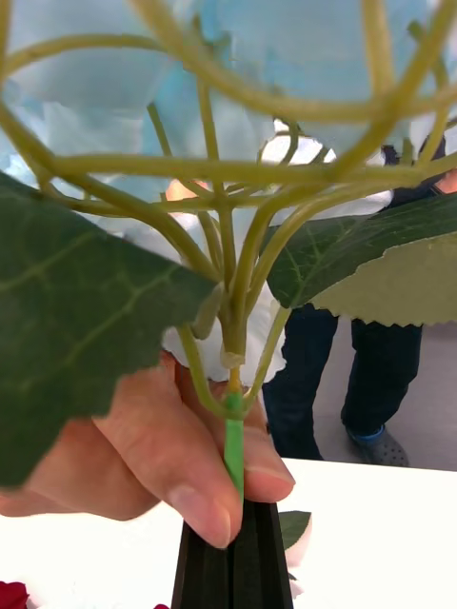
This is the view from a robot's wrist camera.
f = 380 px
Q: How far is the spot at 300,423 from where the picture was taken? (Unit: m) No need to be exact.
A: Estimated at 0.84 metres.
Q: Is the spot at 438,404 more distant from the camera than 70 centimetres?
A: Yes.
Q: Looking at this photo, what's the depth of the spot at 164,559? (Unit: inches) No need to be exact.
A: 17 inches.
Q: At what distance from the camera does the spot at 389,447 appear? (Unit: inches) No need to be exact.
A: Roughly 46 inches from the viewpoint.
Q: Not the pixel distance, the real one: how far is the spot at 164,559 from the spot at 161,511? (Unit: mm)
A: Approximately 55 millimetres.
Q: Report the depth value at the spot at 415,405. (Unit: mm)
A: Around 1339 millimetres.
